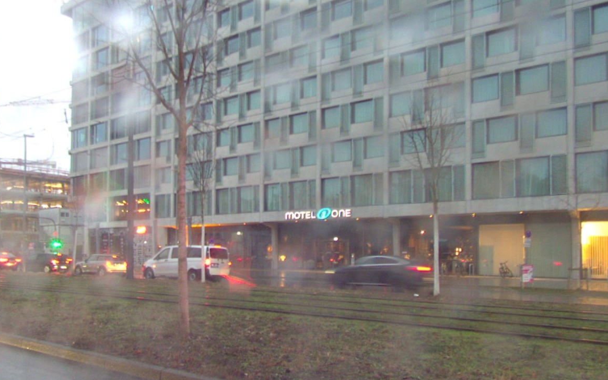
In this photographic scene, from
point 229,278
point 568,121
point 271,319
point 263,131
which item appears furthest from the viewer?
point 263,131

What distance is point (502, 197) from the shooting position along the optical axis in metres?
36.3

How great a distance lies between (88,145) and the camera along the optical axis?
6442 cm

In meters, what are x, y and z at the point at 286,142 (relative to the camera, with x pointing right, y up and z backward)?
(-1.64, 3.95, -45.75)

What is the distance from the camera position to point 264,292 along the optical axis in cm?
1715

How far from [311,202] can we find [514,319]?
33268 mm

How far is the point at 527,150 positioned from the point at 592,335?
2905 cm

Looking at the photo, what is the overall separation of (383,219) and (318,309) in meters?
30.9

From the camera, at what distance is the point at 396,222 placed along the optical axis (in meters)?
41.2

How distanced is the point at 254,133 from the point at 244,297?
3440cm

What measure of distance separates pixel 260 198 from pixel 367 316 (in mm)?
36252

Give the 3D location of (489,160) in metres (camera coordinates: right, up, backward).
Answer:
(11.91, 1.77, -36.78)

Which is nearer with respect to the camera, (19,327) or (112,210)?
(19,327)

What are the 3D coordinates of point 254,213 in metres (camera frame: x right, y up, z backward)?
(-4.49, -2.01, -46.85)

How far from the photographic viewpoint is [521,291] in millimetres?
28317

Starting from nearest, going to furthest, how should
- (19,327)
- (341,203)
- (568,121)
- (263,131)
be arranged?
(19,327) < (568,121) < (341,203) < (263,131)

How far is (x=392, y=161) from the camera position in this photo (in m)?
40.3

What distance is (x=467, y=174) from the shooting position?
123 ft

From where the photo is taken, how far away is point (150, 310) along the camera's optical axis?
11009 mm

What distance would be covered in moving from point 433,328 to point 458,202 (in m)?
29.7

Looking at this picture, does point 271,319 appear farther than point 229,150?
No

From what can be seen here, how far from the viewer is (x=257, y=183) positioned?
154 feet

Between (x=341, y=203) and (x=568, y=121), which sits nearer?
(x=568, y=121)
